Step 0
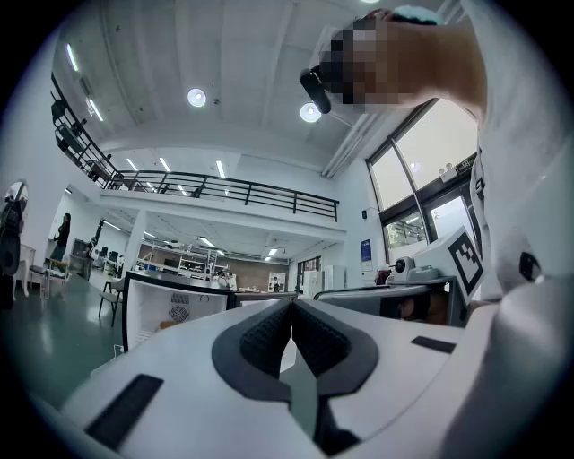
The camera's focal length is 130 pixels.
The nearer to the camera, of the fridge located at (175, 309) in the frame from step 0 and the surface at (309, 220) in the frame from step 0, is the fridge located at (175, 309) in the frame from step 0.
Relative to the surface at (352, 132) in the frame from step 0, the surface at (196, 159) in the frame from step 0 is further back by 3 feet.
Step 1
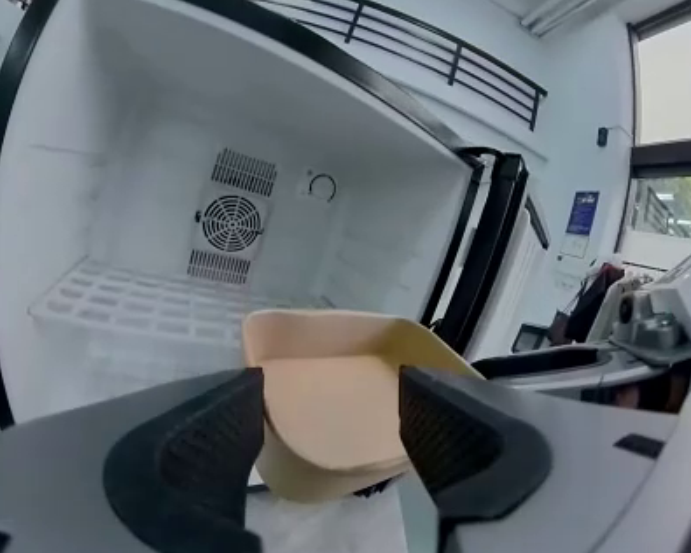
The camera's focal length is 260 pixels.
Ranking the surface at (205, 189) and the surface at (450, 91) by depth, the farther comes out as the surface at (450, 91).
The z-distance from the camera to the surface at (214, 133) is 1 foot.
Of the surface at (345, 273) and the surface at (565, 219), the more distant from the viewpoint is the surface at (565, 219).
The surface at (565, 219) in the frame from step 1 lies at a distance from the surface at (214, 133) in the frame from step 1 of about 10 feet.
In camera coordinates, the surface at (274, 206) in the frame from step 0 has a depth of 11 feet.
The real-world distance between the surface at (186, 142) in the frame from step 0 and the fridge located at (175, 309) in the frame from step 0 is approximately 17 feet.
